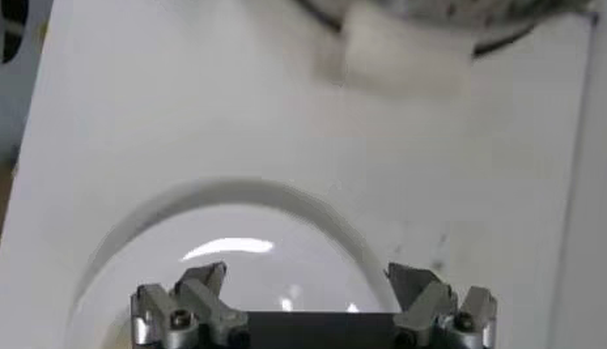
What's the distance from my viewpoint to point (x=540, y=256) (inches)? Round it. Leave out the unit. 20
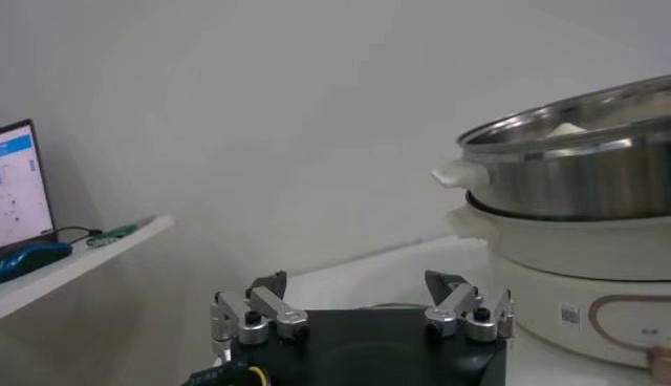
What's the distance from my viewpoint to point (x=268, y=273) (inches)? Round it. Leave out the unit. 30
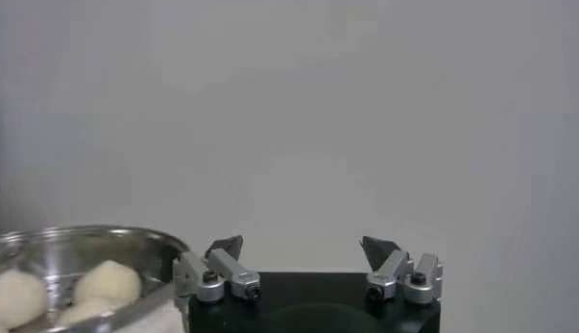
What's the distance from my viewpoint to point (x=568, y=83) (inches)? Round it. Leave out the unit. 15
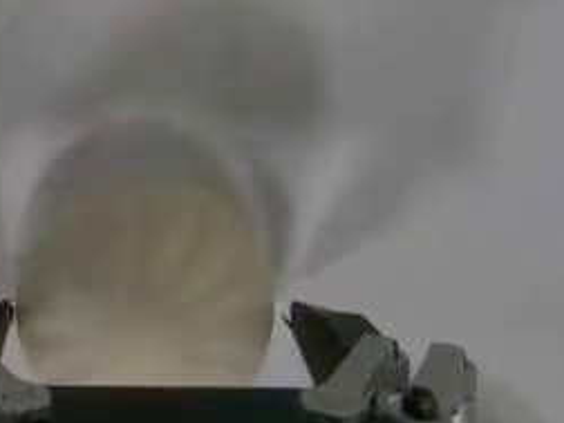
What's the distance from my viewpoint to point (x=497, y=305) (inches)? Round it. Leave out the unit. 11
